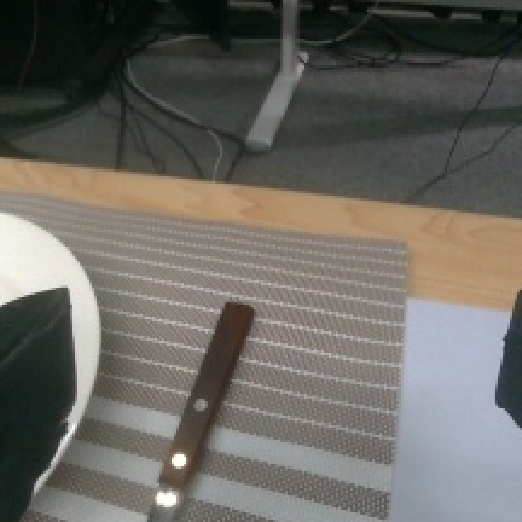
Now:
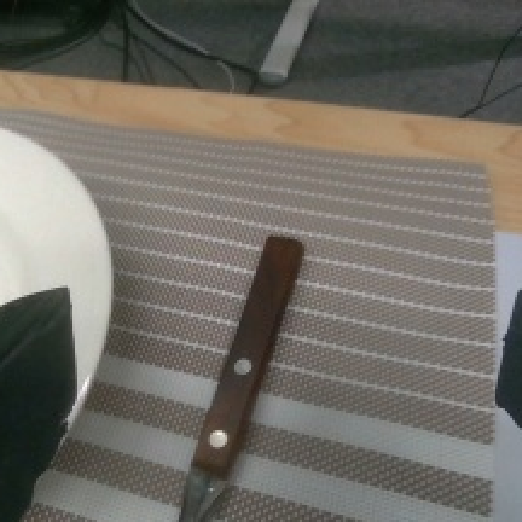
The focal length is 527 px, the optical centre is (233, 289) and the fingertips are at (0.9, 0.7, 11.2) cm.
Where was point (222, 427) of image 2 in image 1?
[183, 451]
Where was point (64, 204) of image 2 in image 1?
[62, 275]
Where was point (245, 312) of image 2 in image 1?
[204, 362]
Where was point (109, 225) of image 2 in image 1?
[100, 293]
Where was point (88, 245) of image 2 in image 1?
[81, 308]
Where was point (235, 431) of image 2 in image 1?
[193, 454]
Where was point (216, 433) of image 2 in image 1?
[178, 456]
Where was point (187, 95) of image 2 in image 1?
[168, 181]
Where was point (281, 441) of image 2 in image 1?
[229, 463]
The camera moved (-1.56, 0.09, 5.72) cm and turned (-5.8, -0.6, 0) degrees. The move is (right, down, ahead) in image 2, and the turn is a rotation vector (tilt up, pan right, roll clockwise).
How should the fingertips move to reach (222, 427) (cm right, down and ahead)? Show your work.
Match in image 1: (183, 451)
Lens distortion: small
Without the rotation = (183, 451) rotated by (5.8, 0.6, 0) degrees = (190, 394)
Shift in y = 394 - 427 = -33 px
Pixels from centre = 394 - 289 = 105 px
Depth = (focal length * move down - pixels from centre * move ahead) / shift = (527 * 0.09 - 105 * 5.72) / (-33) = (47.43 - 600.6) / (-33) = -553.17 / (-33) = 16.8 cm
Right of the camera = (x - centre x) * depth / focal length = (222 - 233) * 16.8 / 527 = -0.4 cm
Down from the camera = (y - centre y) * depth / focal length = (427 - 289) * 16.8 / 527 = 4.4 cm
Offset = (right, down, depth) - fingertips = (-0.4, 4.4, 16.8) - (0.9, 0.7, 11.2) = (-1.3, 3.7, 5.6) cm
Between the fingers? no
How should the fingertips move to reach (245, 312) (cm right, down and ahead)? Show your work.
Match in image 1: (204, 362)
Lens distortion: small
Without the rotation = (204, 362) rotated by (5.8, 0.6, 0) degrees = (210, 308)
Shift in x = 210 - 245 = -35 px
Pixels from centre = 210 - 233 = -23 px
Depth = (focal length * move right - pixels from centre * move ahead) / shift = (527 * (-1.56) - (-23) * 5.72) / (-35) = (-822.12 - (-131.56)) / (-35) = -690.56 / (-35) = 19.7 cm
Right of the camera = (x - centre x) * depth / focal length = (245 - 233) * 19.7 / 527 = 0.4 cm
Down from the camera = (y - centre y) * depth / focal length = (312 - 289) * 19.7 / 527 = 0.9 cm
Offset = (right, down, depth) - fingertips = (0.4, 0.9, 19.7) - (0.9, 0.7, 11.2) = (-0.5, 0.2, 8.5) cm
Between the fingers? no
